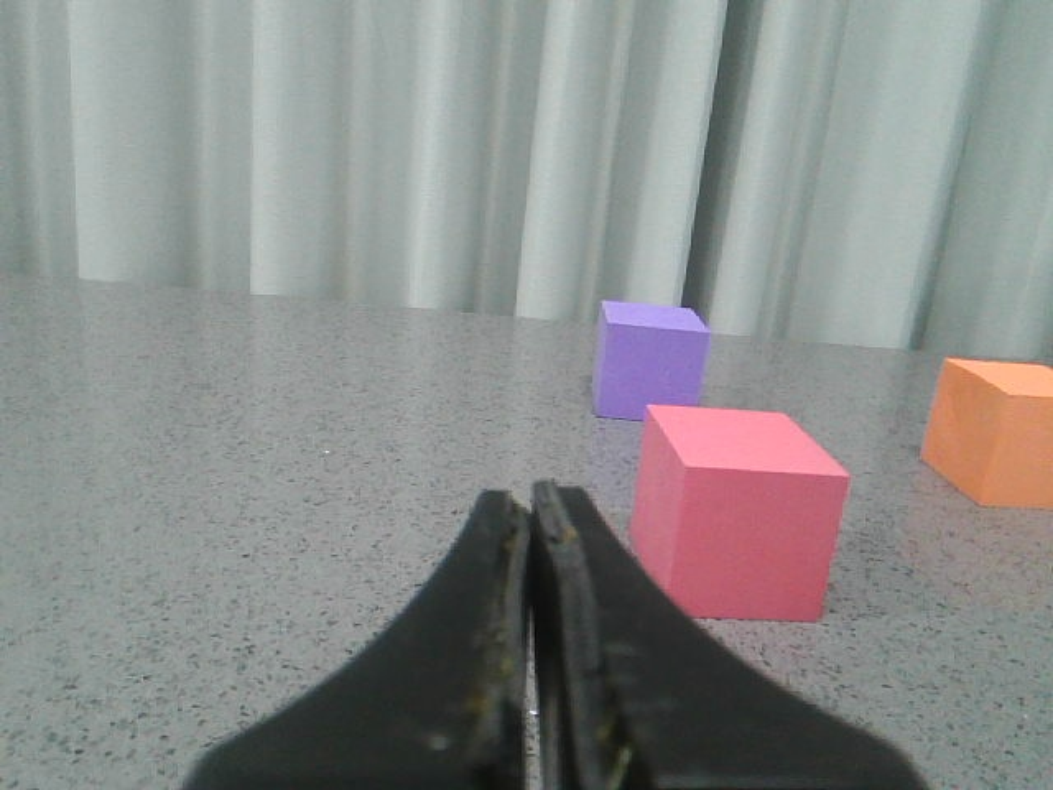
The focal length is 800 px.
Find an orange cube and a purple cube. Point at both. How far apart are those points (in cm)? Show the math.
Orange cube: at (992, 433), depth ≈ 41.3 cm
Purple cube: at (652, 359), depth ≈ 47.9 cm
Offset across the image ≈ 16.7 cm
Depth offset = 47.9 - 41.3 = 6.6 cm
Straight-line distance = √(offset across the image² + depth offset²) = √(16.7² + 6.6²) = 18.0 cm
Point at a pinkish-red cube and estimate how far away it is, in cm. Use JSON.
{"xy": [736, 511], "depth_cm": 28.6}
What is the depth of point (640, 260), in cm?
71.8
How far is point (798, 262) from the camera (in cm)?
74.7
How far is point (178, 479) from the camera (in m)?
0.363
